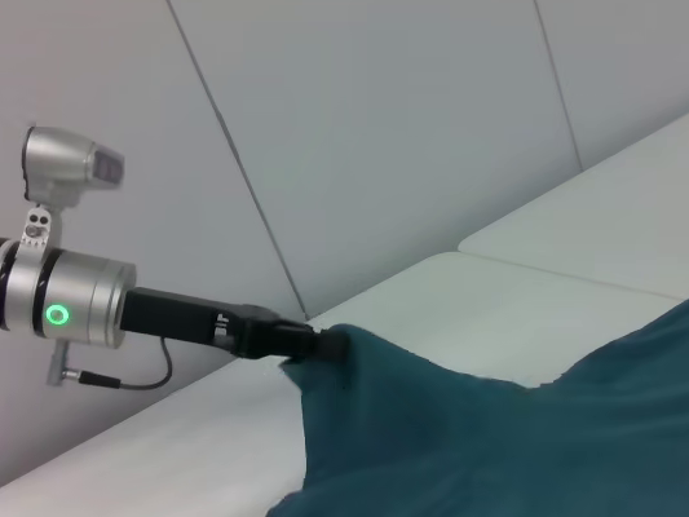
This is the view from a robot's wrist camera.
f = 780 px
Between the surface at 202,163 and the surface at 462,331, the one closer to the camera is the surface at 462,331.
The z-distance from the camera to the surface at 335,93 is 0.833 meters.
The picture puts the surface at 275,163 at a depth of 0.824 meters.
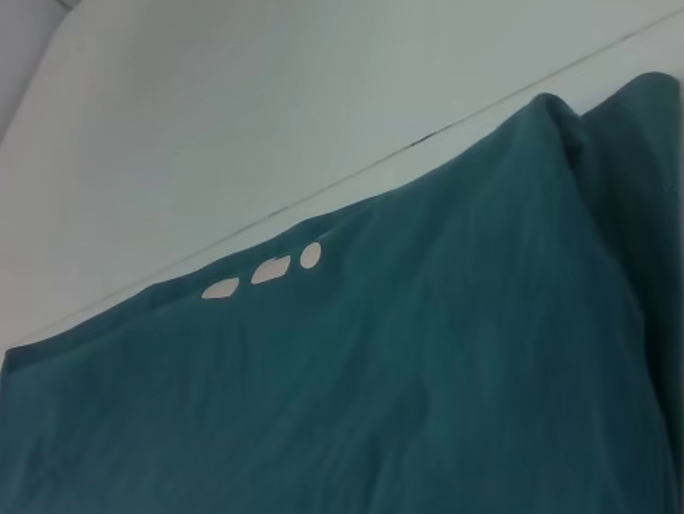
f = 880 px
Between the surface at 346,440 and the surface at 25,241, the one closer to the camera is the surface at 346,440.
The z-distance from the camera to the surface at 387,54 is 0.535 meters.
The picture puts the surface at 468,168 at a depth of 0.405 meters.
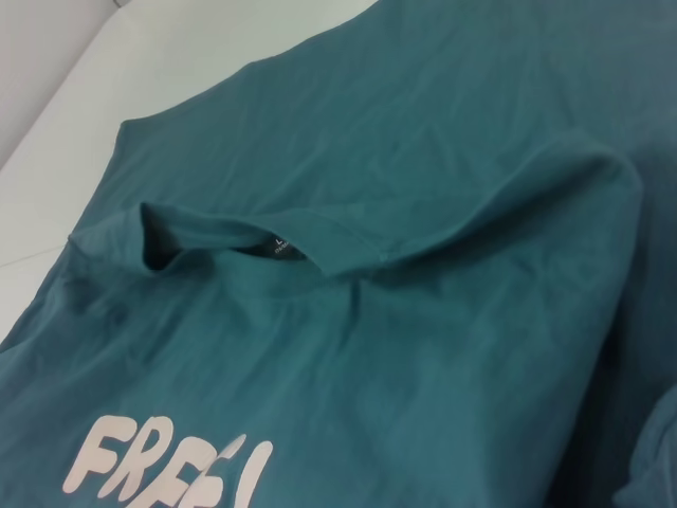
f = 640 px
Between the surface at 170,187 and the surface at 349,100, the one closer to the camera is the surface at 349,100.
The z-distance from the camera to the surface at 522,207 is 0.304 meters.
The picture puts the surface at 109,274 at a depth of 0.515 meters.
